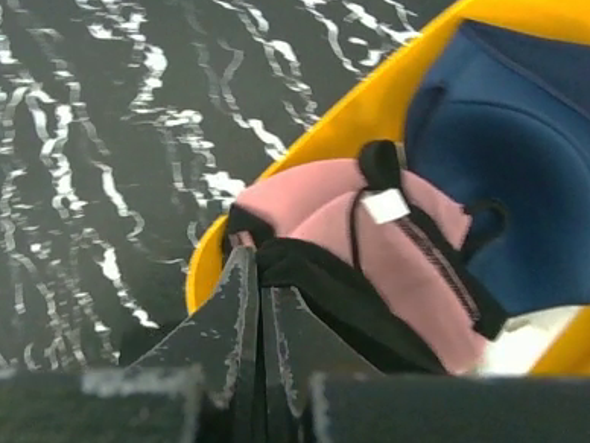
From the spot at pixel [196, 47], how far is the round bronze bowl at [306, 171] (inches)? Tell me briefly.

I can't find the round bronze bowl in this picture.

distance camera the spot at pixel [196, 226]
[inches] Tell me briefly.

In this image, the depth of the spot at pixel [196, 226] is roughly 19.8 inches.

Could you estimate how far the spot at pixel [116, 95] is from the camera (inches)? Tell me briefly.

The spot at pixel [116, 95] appears at a camera distance of 21.7 inches.

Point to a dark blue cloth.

[551, 152]

